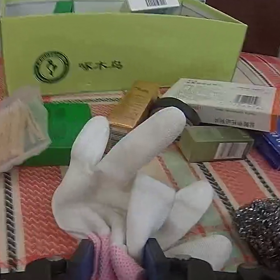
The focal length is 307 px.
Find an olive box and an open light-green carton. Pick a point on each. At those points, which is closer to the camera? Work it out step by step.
Olive box: pixel (215, 143), depth ≈ 24.3 cm
Open light-green carton: pixel (116, 57), depth ≈ 29.8 cm
Depths: 24.3 < 29.8
Answer: olive box
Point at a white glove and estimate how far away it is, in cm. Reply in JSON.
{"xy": [124, 176], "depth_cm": 15.9}
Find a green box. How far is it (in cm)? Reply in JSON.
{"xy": [63, 131], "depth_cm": 23.3}
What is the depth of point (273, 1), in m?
0.47
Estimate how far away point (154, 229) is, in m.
0.15
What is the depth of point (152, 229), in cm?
14.7
